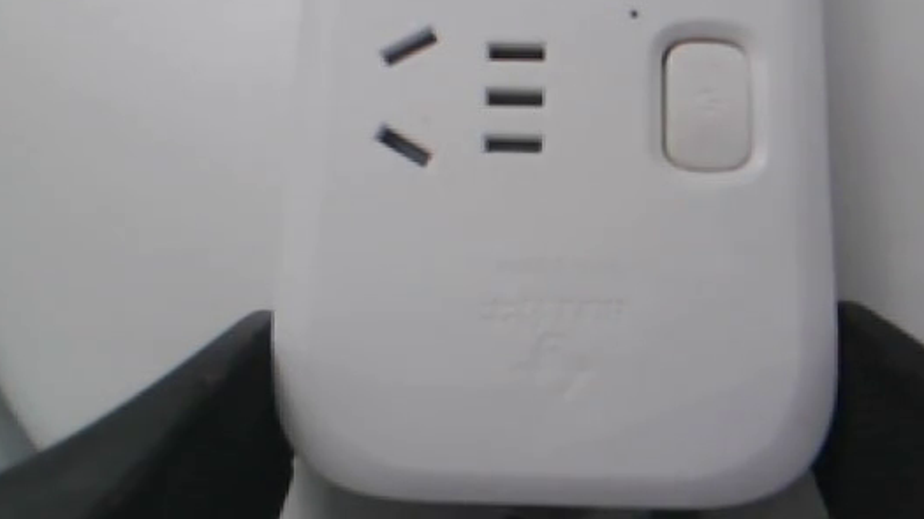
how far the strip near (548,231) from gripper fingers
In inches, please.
roughly 1 inch
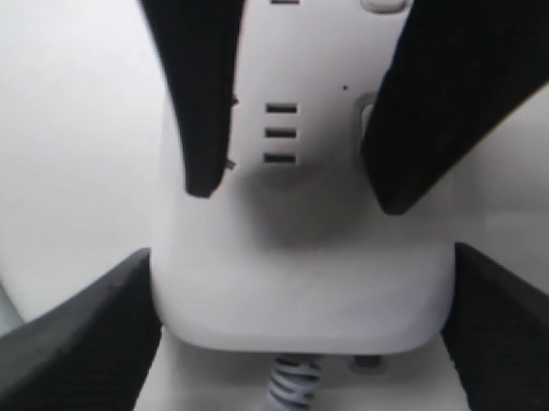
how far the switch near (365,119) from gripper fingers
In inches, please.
roughly 2 inches
